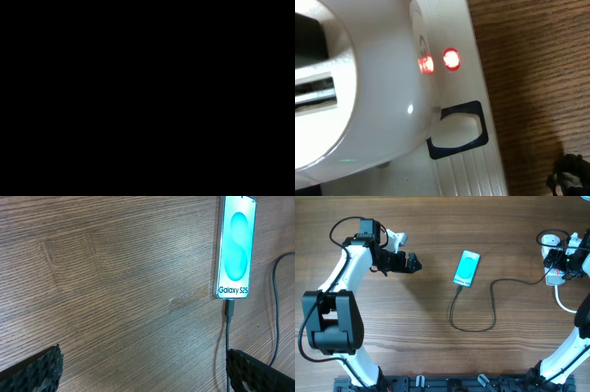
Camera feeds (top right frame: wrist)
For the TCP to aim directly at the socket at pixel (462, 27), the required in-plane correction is 0.6 cm to the right and 5.3 cm up.
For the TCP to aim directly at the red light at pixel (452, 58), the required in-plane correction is 0.3 cm to the right and 4.3 cm up.
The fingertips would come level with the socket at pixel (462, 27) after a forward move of 0.9 cm.
